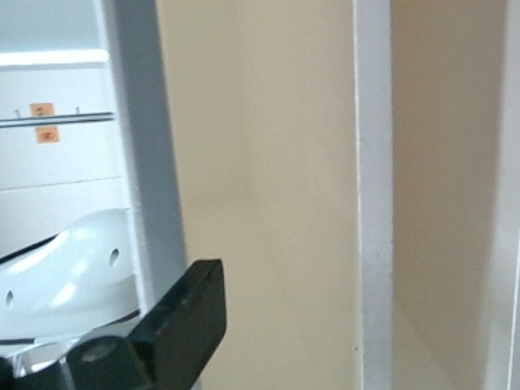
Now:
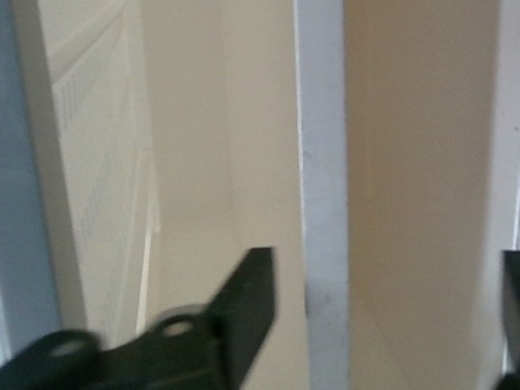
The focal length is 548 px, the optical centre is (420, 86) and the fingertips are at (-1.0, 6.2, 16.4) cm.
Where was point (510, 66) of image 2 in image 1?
[517, 66]
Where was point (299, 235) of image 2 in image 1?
[351, 225]
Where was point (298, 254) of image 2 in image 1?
[346, 243]
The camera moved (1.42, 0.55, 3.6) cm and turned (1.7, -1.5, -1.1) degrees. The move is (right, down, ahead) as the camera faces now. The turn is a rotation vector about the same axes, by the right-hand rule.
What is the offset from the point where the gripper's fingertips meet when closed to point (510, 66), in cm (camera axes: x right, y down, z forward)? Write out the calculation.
Same point in image 1: (517, 66)
Lens distortion: small
With the camera's turn undone = (517, 66) rotated by (-1.7, 1.5, 1.1) degrees = (532, 84)
Parallax in x = 532 - 510 = 22 px
Pixels from centre = 532 - 420 = 112 px
Depth = (focal length × move right - pixels from centre × move ahead) / parallax = (548 × 1.42 - 112 × 3.6) / 22 = (778.16 - 403.2) / 22 = 374.96 / 22 = 17.0 cm
Right of the camera = (x - centre x) × depth / focal length = (510 - 420) × 17.0 / 548 = 2.8 cm
Down from the camera = (y - centre y) × depth / focal length = (66 - 86) × 17.0 / 548 = -0.6 cm
Offset = (right, down, depth) - fingertips = (2.8, -0.6, 17.0) - (-1.0, 6.2, 16.4) = (3.8, -6.8, 0.6) cm
Between the fingers? no
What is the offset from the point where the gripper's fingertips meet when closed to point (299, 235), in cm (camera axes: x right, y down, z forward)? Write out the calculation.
Same point in image 1: (351, 225)
Lens distortion: small
With the camera's turn undone = (351, 225) rotated by (-1.7, 1.5, 1.1) degrees = (362, 241)
Parallax in x = 362 - 299 = 63 px
Pixels from centre = 362 - 420 = -58 px
Depth = (focal length × move right - pixels from centre × move ahead) / parallax = (548 × 1.42 - (-58) × 3.6) / 63 = (778.16 - (-208.8)) / 63 = 986.96 / 63 = 15.7 cm
Right of the camera = (x - centre x) × depth / focal length = (299 - 420) × 15.7 / 548 = -3.5 cm
Down from the camera = (y - centre y) × depth / focal length = (235 - 86) × 15.7 / 548 = 4.3 cm
Offset = (right, down, depth) - fingertips = (-3.5, 4.3, 15.7) - (-1.0, 6.2, 16.4) = (-2.5, -1.9, -0.7) cm
Between the fingers? no
